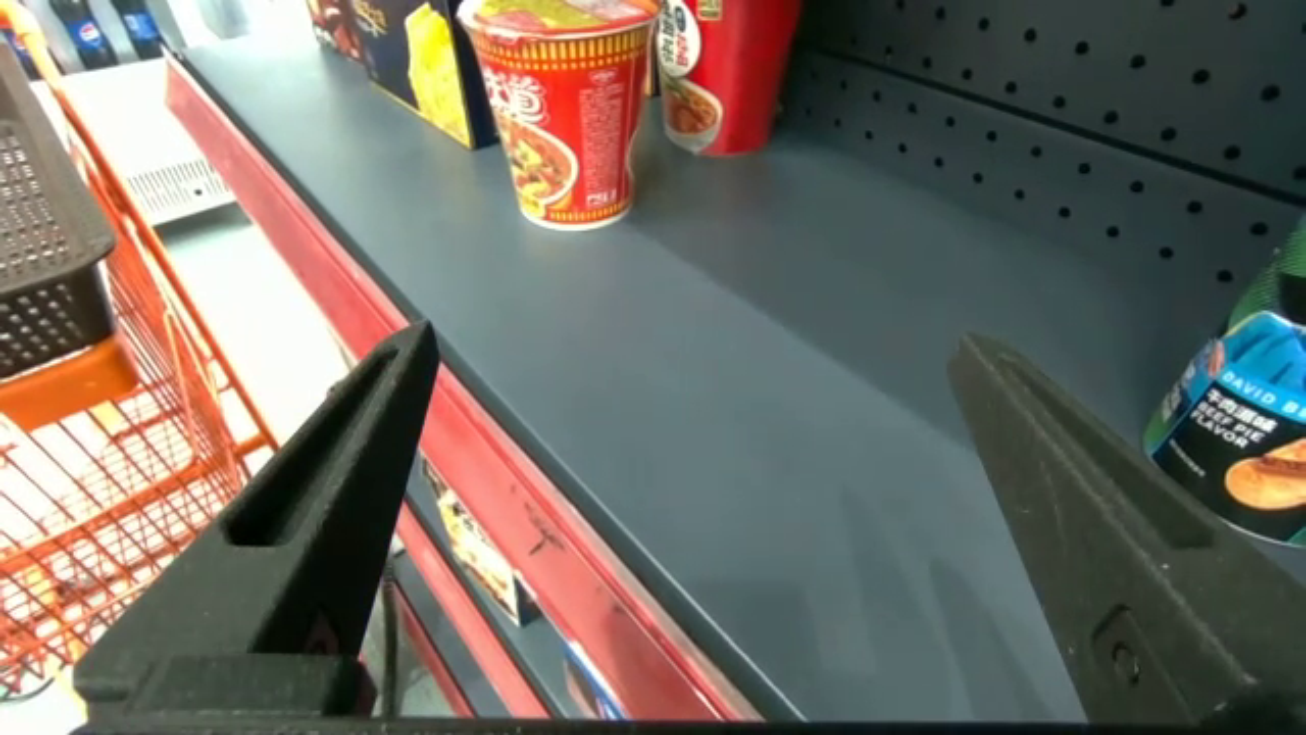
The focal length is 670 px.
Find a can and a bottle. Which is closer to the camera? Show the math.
Can: at (723, 41), depth: about 33.8 cm
Bottle: at (143, 39), depth: about 159.1 cm
Depths: 33.8 < 159.1
Closer: can
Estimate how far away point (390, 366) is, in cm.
10.5
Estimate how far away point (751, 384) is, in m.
0.27
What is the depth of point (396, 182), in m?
0.37
